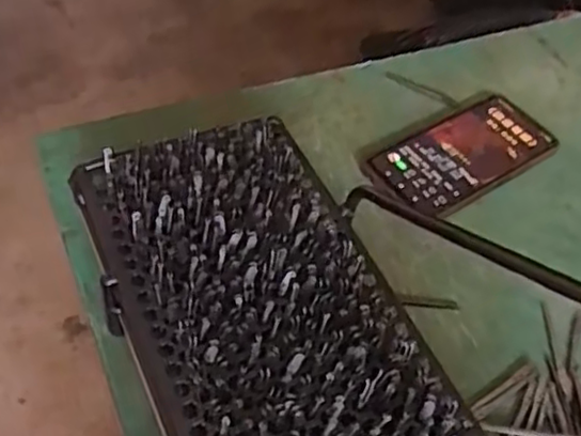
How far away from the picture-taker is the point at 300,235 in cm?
40.2

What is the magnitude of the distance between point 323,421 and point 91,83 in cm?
122.0

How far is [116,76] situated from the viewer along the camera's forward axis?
144.6 cm

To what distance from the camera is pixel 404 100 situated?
0.61 metres

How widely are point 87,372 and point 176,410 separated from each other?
78.8 cm

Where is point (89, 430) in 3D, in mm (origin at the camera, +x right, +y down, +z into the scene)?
(-290, 305, 1007)

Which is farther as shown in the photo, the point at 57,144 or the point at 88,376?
the point at 88,376

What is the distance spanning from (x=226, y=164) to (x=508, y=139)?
0.897 ft

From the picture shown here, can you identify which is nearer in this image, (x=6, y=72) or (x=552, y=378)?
(x=552, y=378)

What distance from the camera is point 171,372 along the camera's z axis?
355 mm

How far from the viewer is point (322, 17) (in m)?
1.74

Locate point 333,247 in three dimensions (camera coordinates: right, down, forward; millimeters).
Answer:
(24, 17, 398)

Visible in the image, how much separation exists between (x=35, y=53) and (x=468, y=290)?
1.19 m

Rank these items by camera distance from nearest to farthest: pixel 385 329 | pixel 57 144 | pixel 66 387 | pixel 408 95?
1. pixel 385 329
2. pixel 57 144
3. pixel 408 95
4. pixel 66 387

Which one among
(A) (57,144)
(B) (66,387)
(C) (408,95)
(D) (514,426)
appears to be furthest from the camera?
(B) (66,387)

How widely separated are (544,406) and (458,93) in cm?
29.2

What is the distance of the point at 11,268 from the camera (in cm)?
115.6

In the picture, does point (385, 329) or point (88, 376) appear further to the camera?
point (88, 376)

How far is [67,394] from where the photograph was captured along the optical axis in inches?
40.68

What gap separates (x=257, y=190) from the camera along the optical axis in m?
0.42

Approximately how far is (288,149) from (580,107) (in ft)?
1.05

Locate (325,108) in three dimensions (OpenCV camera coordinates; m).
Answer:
(0.029, -0.093, 0.597)

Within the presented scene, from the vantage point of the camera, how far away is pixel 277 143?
457 mm
